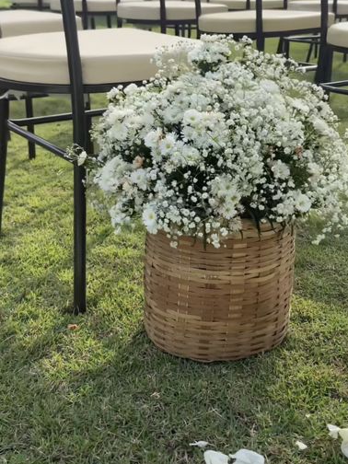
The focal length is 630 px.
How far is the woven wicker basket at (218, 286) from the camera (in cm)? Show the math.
Opposite edges: (143, 294), (292, 294)
True size ~ 31.4 cm
Size in pixels = 292 - 143 = 149 px
Depth = focal length * true size / size in pixels = 630 * 31.4 / 149 = 132.8 cm
